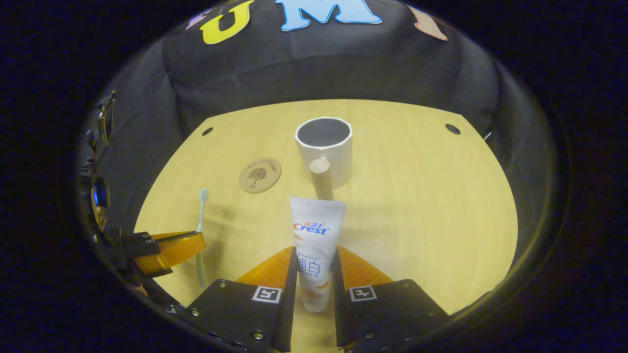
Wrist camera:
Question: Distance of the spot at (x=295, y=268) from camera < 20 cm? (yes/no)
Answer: Yes.

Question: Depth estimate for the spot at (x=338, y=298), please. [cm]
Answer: About 6.6 cm.

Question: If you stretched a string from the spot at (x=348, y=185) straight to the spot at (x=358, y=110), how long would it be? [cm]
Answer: About 30.4 cm.

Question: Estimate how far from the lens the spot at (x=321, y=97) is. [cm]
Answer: About 53.1 cm.

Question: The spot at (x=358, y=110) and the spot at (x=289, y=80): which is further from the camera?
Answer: The spot at (x=289, y=80).

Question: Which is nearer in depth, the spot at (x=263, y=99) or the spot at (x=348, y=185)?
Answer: The spot at (x=348, y=185).

